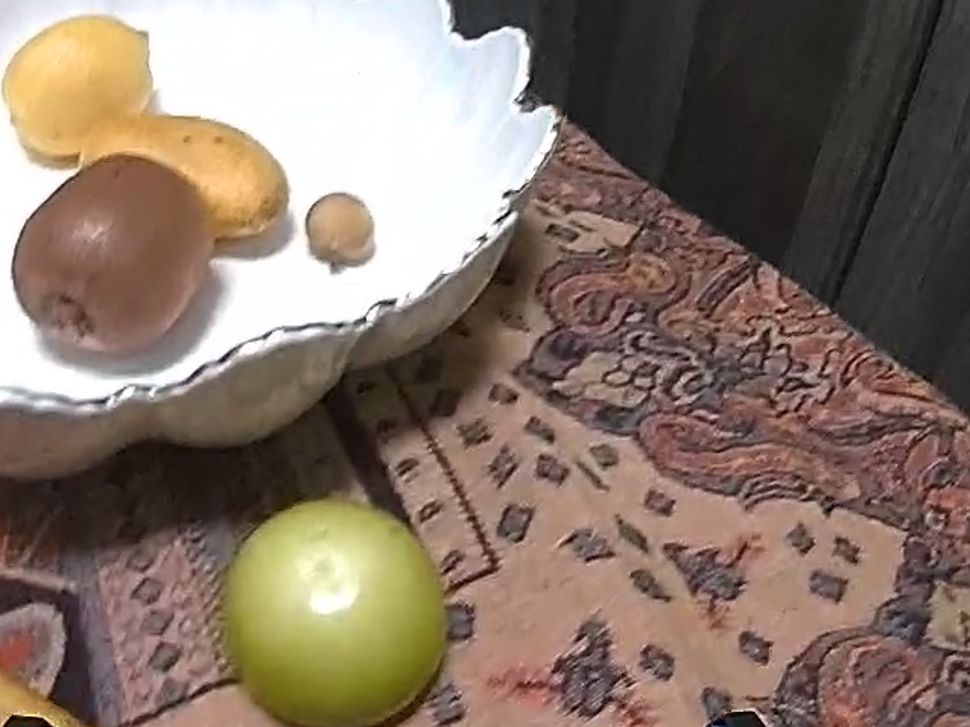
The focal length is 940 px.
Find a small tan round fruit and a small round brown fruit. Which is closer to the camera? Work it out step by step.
Small tan round fruit: at (75, 78), depth ≈ 31.5 cm
Small round brown fruit: at (108, 262), depth ≈ 23.9 cm
Depths: 23.9 < 31.5
Answer: small round brown fruit
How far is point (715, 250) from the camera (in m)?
0.317
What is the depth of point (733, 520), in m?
0.241
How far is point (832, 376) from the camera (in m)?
0.276
